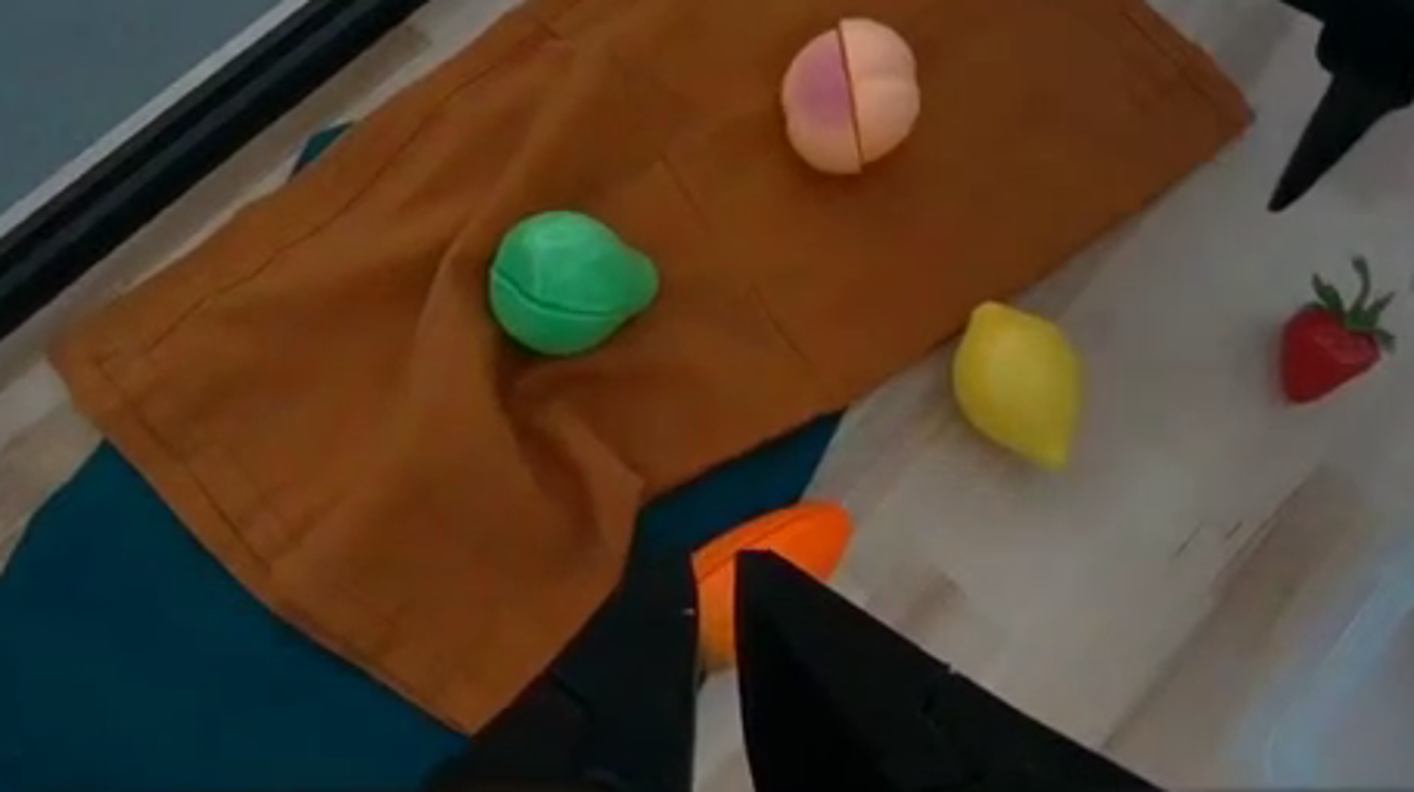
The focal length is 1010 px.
[request] From the camera's perspective, is 'to the left of the lemon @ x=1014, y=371' a wrong description of where the green fruit @ x=573, y=281 is?
Options: no | yes
[reply] no
[request] If the arms must not cross, with one working from the image's left and the other from its right, which object goes to the left arm, the green fruit @ x=573, y=281 or the lemon?
Options: the lemon | the green fruit
[reply] the green fruit
